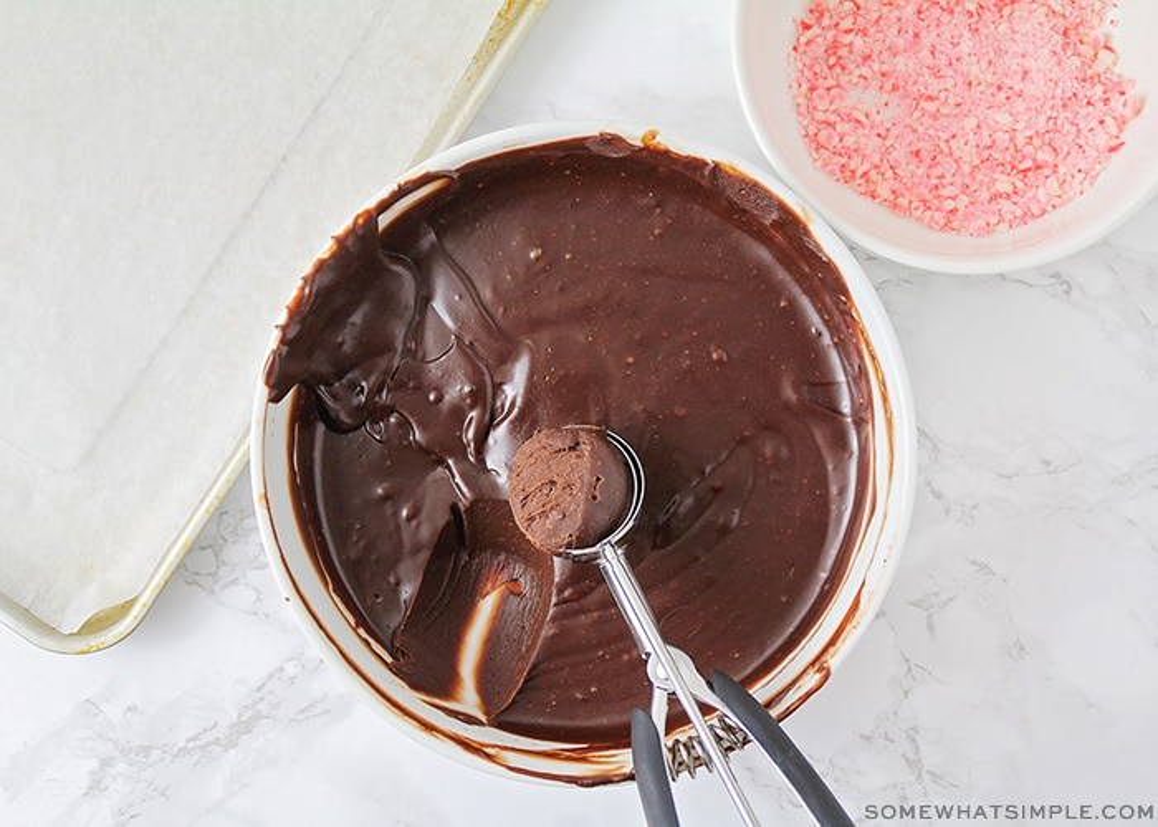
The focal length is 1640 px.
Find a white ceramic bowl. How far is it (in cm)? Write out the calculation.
Position in the image: (573, 755)
Opposite edges: (305, 626), (910, 432)
Size in the image = sqrt((910 - 305)**2 + (626 - 432)**2) = 635 px
Physical size ~ 19.5 cm
Depth = focal length * physical size / size in the image = 1640 * 19.5 / 635 = 50.4 cm
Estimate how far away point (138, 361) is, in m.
0.537
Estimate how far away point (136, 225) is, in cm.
53.6
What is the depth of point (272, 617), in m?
0.537
